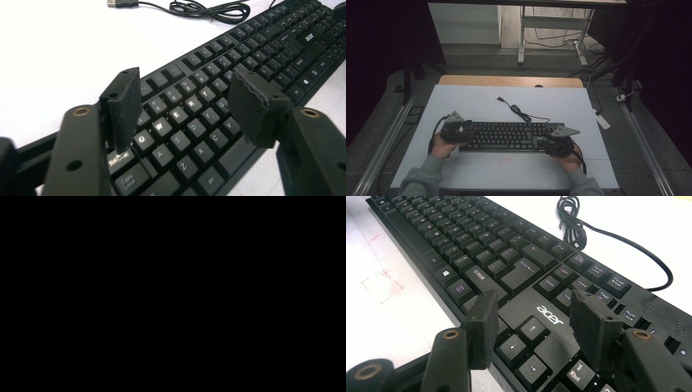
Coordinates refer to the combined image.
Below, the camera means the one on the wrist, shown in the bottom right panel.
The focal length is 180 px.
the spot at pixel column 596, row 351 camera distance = 73 mm
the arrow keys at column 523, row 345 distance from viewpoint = 119 mm
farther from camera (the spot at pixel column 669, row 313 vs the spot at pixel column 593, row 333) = the spot at pixel column 669, row 313
